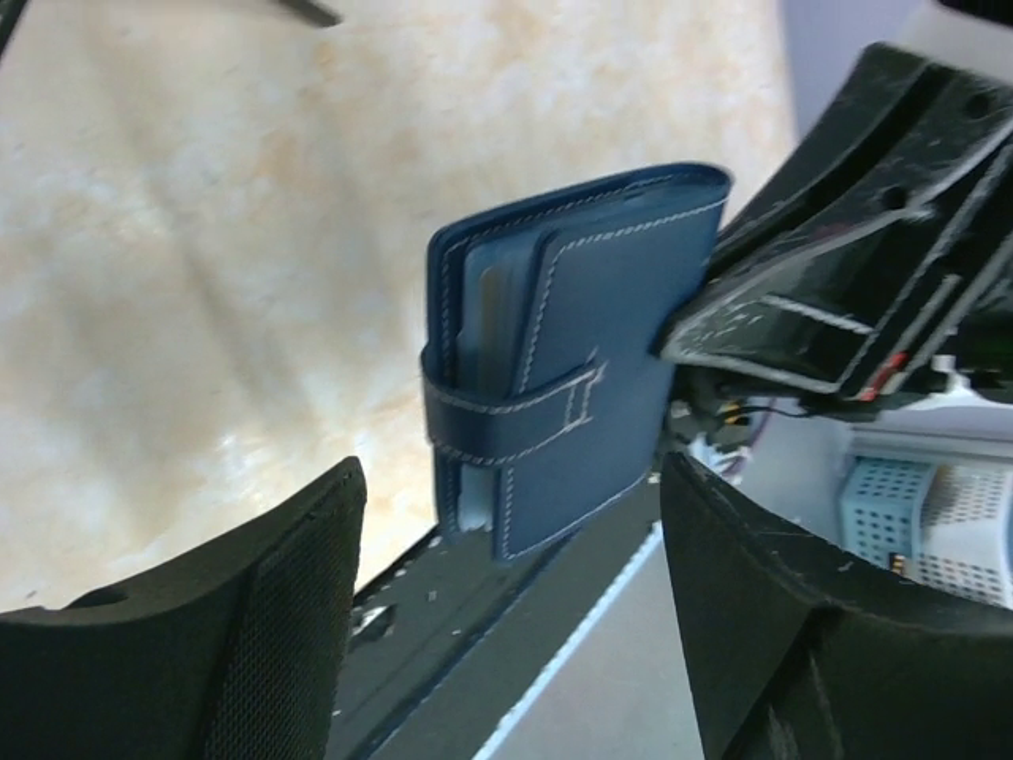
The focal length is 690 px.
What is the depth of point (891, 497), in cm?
75.9
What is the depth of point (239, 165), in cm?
24.9
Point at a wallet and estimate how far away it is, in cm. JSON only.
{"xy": [564, 269], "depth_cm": 14.8}
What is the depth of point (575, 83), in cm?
39.7
